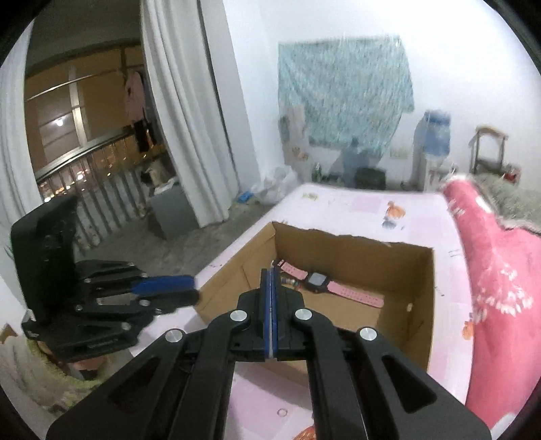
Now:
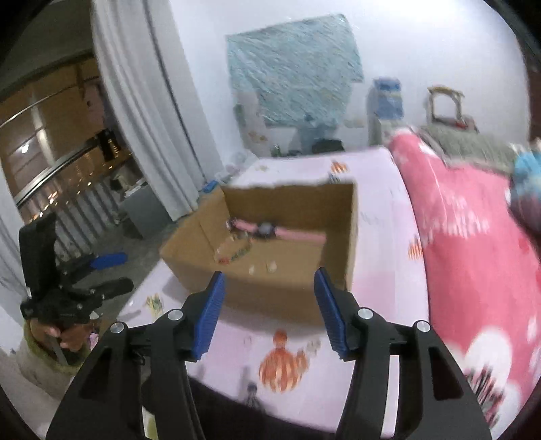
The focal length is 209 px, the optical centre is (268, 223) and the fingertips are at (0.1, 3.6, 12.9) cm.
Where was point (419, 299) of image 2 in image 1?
[462, 381]
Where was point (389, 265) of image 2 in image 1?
[445, 345]
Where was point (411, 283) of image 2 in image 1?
[460, 365]
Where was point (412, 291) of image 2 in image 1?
[458, 373]
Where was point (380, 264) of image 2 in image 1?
[440, 346]
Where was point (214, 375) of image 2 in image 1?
out of view
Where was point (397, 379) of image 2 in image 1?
out of view
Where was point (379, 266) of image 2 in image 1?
[440, 349]
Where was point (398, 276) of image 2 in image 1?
[450, 357]
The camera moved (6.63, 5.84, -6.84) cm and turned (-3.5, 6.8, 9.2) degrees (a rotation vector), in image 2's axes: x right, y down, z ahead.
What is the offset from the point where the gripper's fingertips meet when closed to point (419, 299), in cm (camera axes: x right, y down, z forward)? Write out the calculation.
In image 1: (462, 381)
Lens distortion: too large to triangulate
Depth by eye: about 23.2 cm
Right of the camera: about 22.3 cm
Down from the camera: about 11.1 cm
From the fingertips = (right, down, depth) - fingertips = (22.3, 11.1, 23.2) - (0.1, 3.6, 12.9) = (22.2, 7.5, 10.3) cm
Between the fingers? no
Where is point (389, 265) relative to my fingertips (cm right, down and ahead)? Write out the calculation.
In image 1: (445, 345)
Lens distortion: too large to triangulate
Depth by eye: about 30.1 cm
Right of the camera: about 20.2 cm
Down from the camera: about 7.0 cm
From the fingertips = (right, down, depth) - fingertips = (20.2, 7.0, 30.1) - (0.1, 3.6, 12.9) = (20.1, 3.4, 17.2) cm
Between the fingers? no
